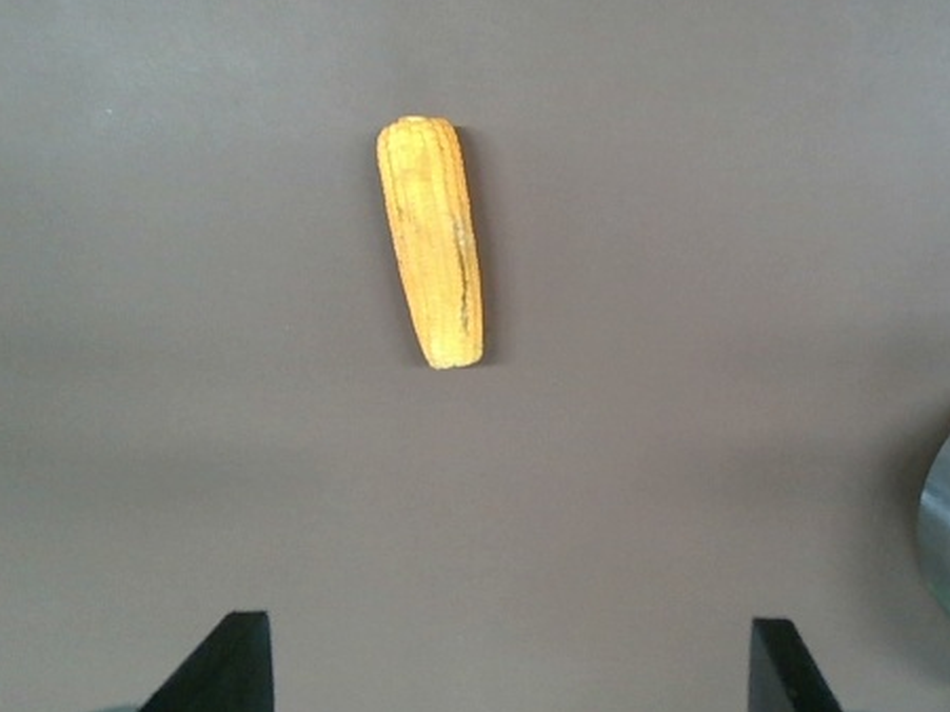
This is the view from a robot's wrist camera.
true length of the corn at (x=424, y=180) (centimeters):
15.1
grip width for the corn at (x=424, y=180) (centimeters):
4.7
distance from camera to the corn at (x=424, y=180) (centimeters):
47.9
